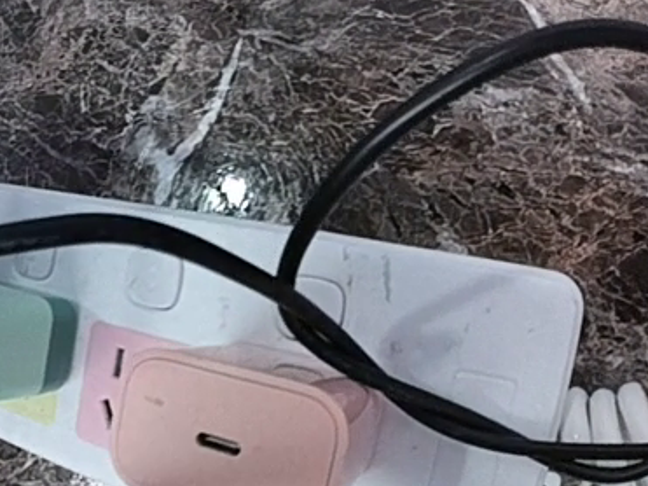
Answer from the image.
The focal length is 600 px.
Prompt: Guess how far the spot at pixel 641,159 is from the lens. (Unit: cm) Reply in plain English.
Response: The spot at pixel 641,159 has a depth from the camera of 14.9 centimetres.

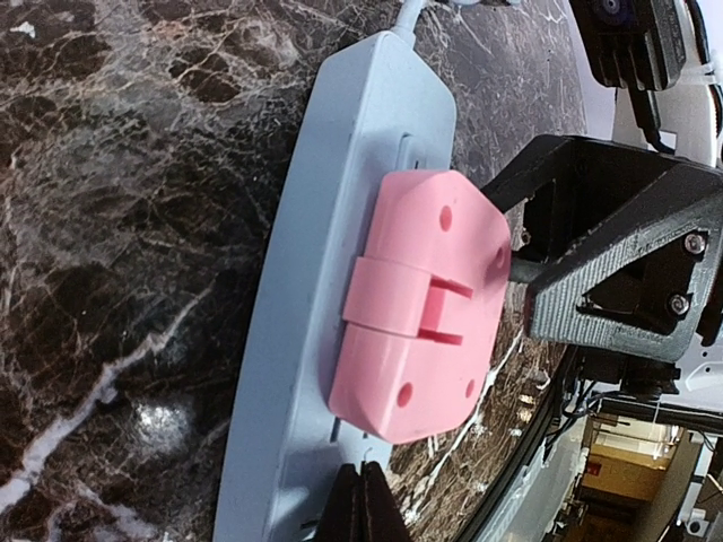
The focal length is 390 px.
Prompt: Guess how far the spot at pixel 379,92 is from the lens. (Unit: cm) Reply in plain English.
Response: The spot at pixel 379,92 has a depth from the camera of 9.2 centimetres.

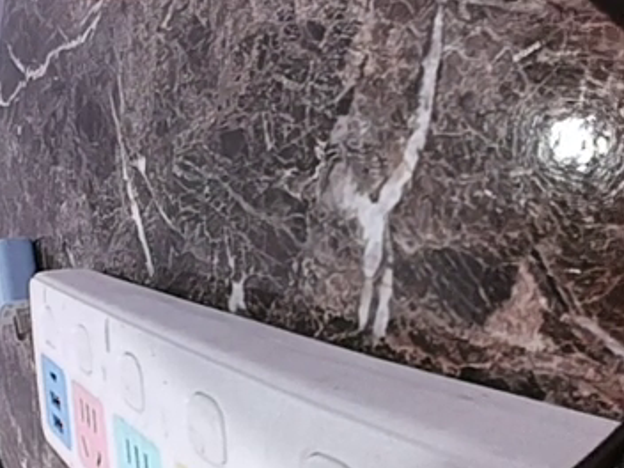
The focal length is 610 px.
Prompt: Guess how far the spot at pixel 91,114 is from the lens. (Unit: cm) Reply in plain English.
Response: The spot at pixel 91,114 has a depth from the camera of 26.9 centimetres.

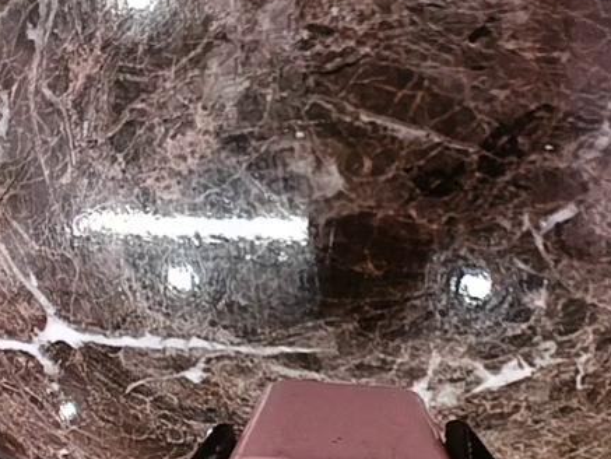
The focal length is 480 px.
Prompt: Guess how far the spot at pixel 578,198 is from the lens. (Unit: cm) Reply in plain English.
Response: The spot at pixel 578,198 has a depth from the camera of 10.9 centimetres.

